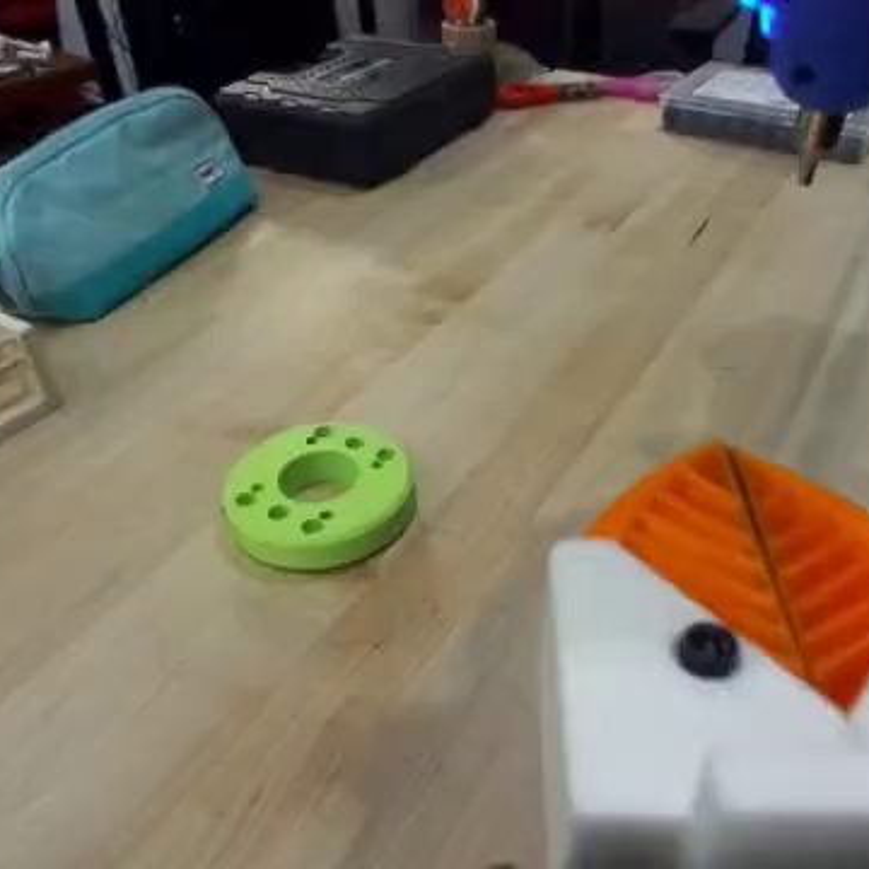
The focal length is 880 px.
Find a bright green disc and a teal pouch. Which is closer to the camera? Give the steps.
Bright green disc: at (317, 486), depth ≈ 43.6 cm
Teal pouch: at (92, 213), depth ≈ 57.1 cm
Compare the depths: 43.6 < 57.1
Closer to the camera: bright green disc
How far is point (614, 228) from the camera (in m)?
0.678
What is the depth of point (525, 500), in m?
0.432
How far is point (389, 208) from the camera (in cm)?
71.1
